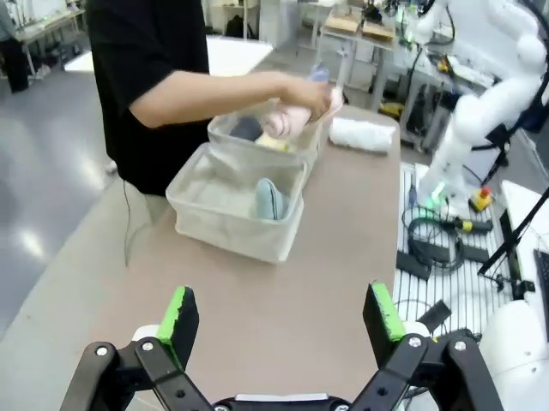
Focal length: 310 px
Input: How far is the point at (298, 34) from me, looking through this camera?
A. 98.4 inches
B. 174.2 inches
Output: B
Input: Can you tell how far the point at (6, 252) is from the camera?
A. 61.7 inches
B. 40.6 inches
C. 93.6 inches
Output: A
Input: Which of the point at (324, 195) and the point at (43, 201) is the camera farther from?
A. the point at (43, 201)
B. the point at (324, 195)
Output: A
